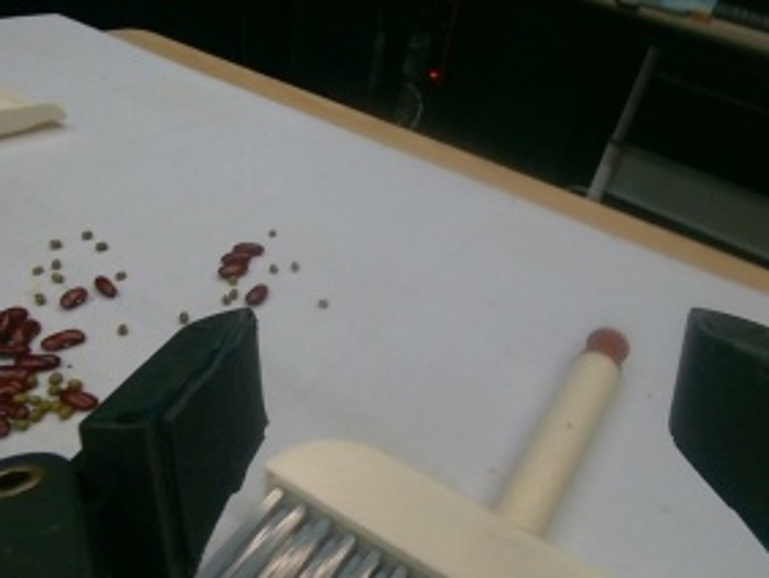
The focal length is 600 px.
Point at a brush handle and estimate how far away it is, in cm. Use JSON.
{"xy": [535, 483], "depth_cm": 23.1}
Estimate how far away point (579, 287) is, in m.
0.374
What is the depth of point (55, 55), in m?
0.508
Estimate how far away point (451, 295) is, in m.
0.339
